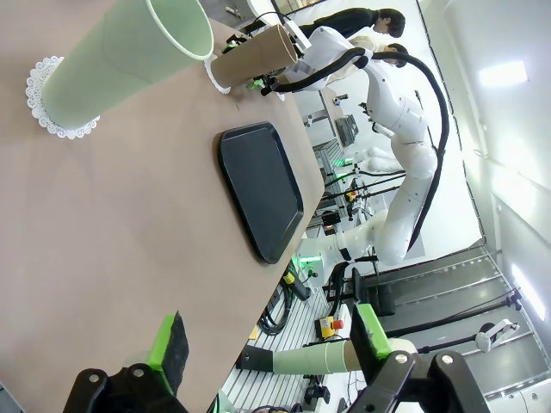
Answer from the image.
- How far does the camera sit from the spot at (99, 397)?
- 73 mm.
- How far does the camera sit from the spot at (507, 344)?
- 2554 mm.
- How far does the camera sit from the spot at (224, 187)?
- 537 mm.
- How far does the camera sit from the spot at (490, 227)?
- 3774 mm.
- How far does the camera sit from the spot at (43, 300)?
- 191 mm.
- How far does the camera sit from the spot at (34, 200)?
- 206 mm.
